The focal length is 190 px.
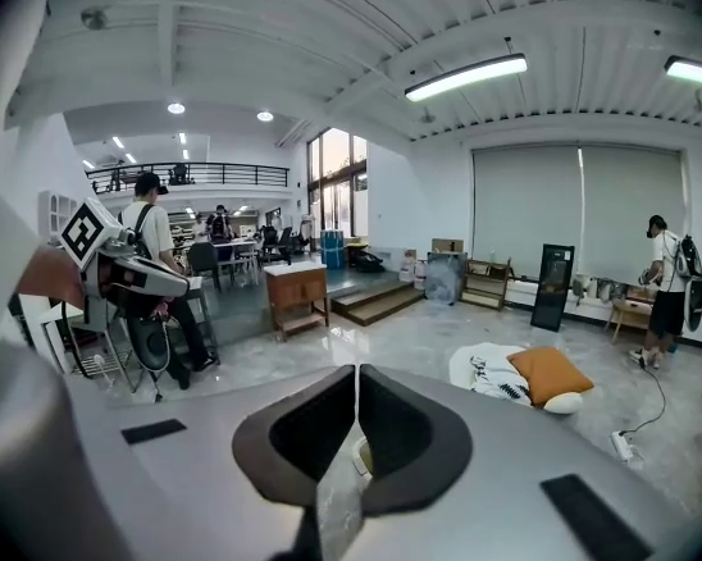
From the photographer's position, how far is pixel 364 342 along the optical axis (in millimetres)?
2016

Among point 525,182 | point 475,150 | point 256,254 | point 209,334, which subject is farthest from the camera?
point 256,254

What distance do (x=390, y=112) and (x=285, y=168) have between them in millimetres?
6739

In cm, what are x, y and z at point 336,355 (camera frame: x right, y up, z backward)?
(-14.5, -72.0, -180.7)

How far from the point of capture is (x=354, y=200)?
535.5cm

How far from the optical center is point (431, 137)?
2953 millimetres

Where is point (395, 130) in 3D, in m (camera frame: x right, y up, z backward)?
(0.771, 2.710, -2.922)

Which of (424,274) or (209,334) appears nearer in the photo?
(209,334)

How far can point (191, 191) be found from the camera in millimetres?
5714

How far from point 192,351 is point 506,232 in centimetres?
432.4

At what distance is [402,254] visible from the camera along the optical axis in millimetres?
3800

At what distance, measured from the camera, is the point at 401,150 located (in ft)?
10.47

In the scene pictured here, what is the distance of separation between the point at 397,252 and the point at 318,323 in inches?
89.41

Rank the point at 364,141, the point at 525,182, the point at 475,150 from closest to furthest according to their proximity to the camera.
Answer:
the point at 525,182 < the point at 475,150 < the point at 364,141

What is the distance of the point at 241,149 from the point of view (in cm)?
631.6

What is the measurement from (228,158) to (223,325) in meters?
7.50

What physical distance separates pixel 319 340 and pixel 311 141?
7598 millimetres

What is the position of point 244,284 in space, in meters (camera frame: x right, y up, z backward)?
(-1.920, -0.085, -3.274)

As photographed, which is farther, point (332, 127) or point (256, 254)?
point (256, 254)

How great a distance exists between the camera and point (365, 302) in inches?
108.93

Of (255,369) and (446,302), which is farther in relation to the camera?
(446,302)

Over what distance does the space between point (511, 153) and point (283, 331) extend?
13.736 ft

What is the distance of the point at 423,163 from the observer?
10.764ft
